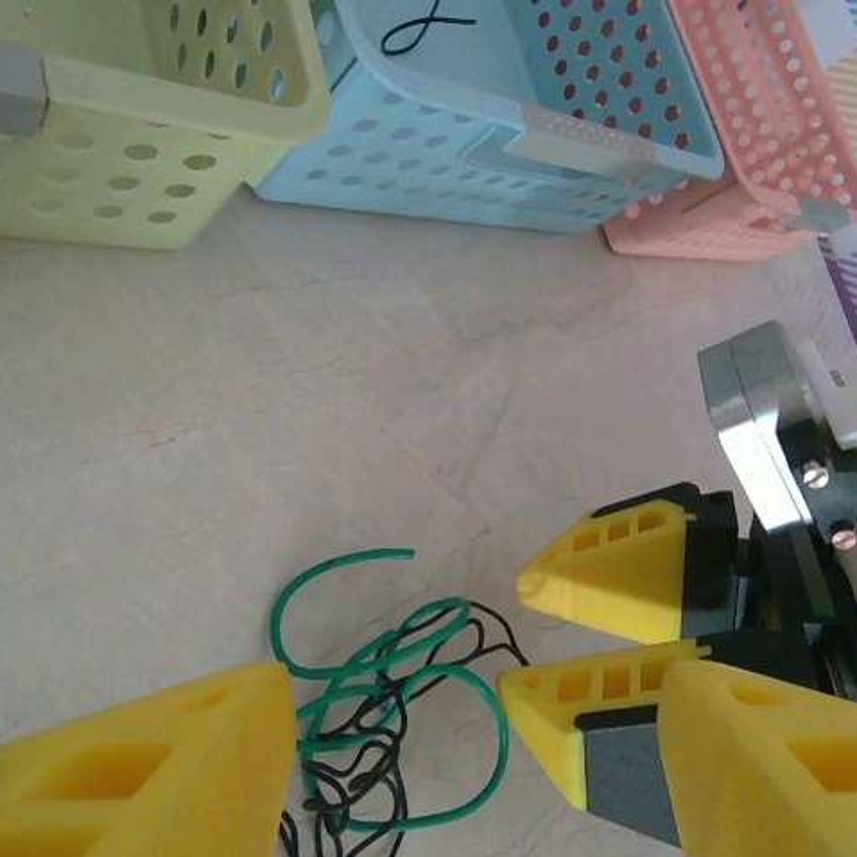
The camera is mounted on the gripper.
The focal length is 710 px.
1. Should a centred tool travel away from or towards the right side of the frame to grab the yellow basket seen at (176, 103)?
Away from
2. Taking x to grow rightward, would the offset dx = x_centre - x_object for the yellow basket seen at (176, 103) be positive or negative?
Positive
